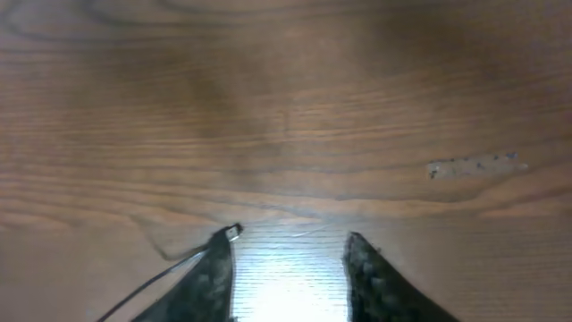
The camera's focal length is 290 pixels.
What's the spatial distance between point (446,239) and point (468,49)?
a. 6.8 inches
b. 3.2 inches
a
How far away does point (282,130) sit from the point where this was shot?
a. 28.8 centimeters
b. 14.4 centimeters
a
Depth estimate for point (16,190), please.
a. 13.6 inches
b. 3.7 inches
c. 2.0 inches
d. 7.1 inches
a
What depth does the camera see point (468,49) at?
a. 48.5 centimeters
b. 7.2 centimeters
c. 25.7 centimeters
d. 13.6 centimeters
c
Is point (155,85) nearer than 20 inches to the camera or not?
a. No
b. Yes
b
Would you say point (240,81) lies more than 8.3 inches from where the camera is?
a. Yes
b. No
a
